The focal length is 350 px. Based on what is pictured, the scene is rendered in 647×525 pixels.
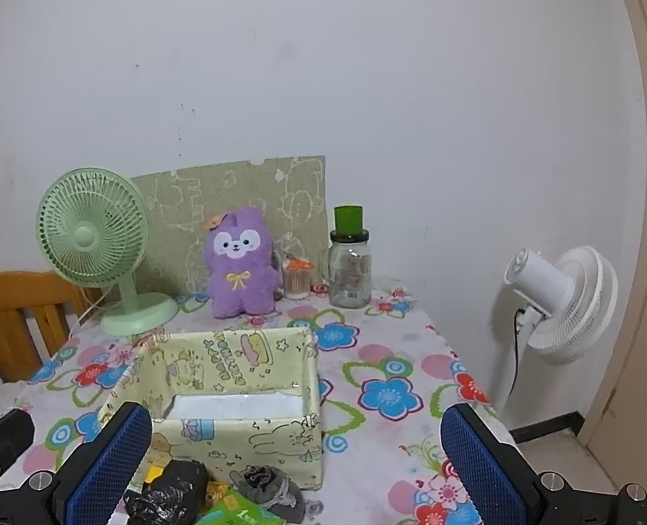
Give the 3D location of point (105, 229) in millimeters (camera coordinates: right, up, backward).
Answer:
(-347, 63, -484)

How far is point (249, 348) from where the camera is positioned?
1.253 feet

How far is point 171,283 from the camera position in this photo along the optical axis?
0.747m

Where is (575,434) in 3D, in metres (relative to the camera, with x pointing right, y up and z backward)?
(1.074, -0.659, -1.038)

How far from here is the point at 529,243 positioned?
2.664ft

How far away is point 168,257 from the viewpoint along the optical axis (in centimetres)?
73.1

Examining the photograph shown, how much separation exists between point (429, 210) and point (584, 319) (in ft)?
1.370

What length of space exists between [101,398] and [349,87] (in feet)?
2.380

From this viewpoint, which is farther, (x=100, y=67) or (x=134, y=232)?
(x=100, y=67)

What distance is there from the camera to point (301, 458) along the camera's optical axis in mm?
257

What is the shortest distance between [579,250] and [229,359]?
793 millimetres

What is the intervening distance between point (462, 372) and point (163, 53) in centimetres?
81.9

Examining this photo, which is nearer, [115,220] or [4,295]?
[115,220]

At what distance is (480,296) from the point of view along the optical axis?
838mm

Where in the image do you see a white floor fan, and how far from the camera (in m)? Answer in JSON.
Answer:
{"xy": [564, 304], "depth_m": 0.634}

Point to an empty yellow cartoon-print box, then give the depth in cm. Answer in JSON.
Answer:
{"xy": [240, 437], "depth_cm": 24.2}

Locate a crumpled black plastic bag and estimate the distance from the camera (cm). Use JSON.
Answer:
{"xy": [165, 513], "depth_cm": 18.4}

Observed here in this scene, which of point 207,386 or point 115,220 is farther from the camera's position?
point 115,220

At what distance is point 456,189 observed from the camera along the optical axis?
0.755 metres

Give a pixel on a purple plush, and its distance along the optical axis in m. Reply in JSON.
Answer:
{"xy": [239, 263], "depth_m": 0.633}

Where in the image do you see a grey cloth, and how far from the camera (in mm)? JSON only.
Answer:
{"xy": [269, 488], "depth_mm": 227}

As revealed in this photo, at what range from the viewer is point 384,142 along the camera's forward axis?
2.331 ft
